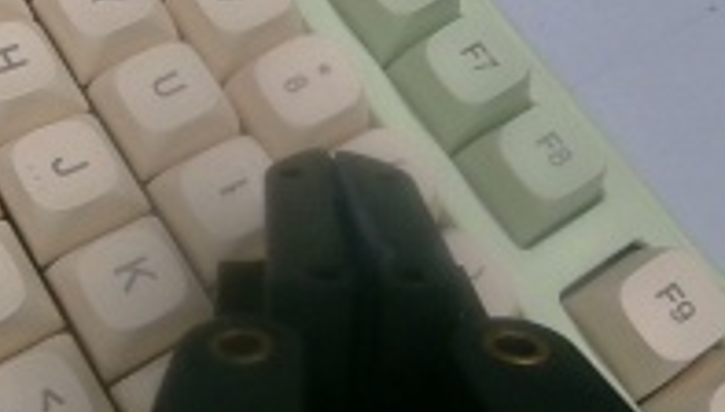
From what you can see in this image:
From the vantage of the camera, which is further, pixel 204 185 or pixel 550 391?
pixel 204 185

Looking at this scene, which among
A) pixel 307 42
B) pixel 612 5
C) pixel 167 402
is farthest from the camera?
pixel 612 5

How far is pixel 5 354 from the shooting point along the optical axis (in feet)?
0.311

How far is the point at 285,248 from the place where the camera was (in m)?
0.084

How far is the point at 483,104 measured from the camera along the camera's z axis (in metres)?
0.128

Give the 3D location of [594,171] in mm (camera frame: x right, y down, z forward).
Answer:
(35, -5, 128)

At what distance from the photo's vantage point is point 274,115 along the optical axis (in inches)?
4.70

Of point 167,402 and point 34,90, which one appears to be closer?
point 167,402

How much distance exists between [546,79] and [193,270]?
0.221ft

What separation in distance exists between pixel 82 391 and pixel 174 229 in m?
0.026

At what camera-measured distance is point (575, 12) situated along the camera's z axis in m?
0.204

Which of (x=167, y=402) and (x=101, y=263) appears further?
(x=101, y=263)

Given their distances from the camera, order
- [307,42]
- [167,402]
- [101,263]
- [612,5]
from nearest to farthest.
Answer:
[167,402] < [101,263] < [307,42] < [612,5]

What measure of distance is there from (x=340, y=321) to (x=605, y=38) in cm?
14.7

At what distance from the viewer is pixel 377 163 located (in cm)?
11.0

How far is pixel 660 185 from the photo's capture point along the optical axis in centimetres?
18.6

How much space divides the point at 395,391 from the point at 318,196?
24 mm

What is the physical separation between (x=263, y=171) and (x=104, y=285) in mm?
28

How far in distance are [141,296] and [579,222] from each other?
0.071 metres

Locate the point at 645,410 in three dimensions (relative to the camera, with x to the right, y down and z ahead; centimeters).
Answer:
(4.0, 2.9, 12.1)

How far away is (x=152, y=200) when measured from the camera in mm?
114

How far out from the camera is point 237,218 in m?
0.111

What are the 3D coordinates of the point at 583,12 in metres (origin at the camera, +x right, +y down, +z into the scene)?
(0.054, -0.048, 0.205)
